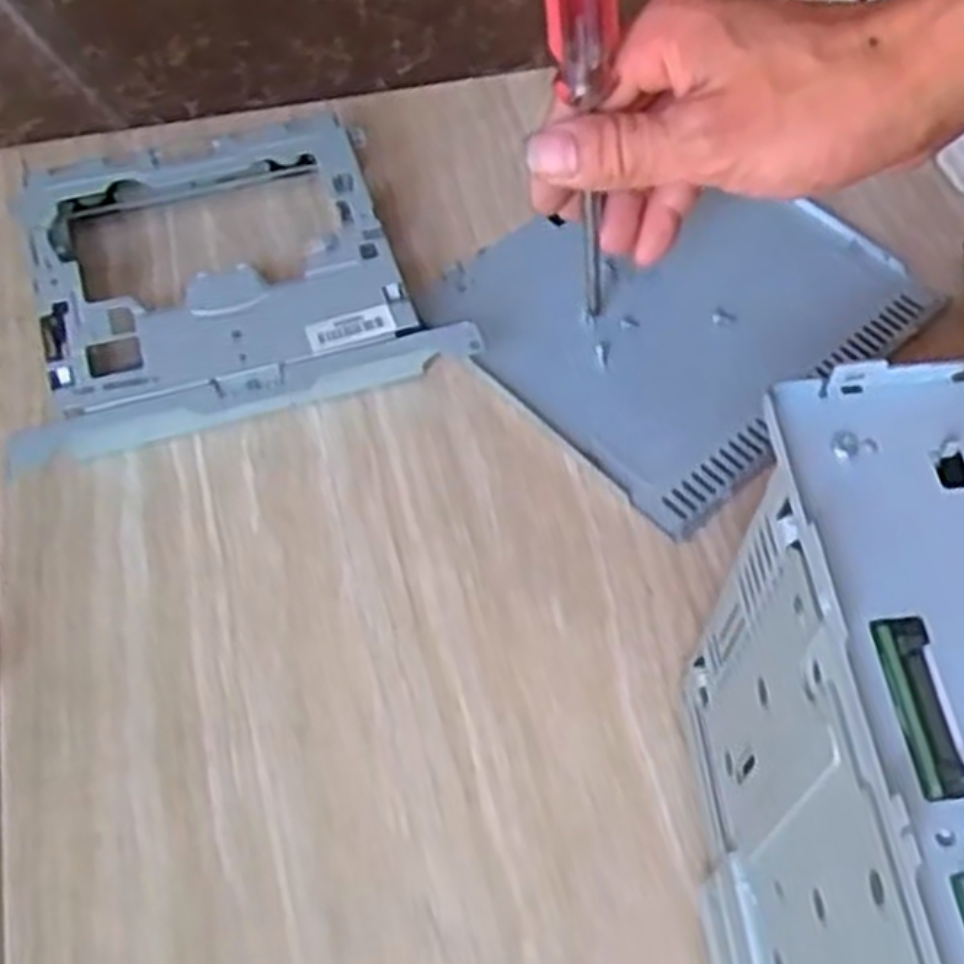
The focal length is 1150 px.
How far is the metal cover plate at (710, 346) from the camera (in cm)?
49.2
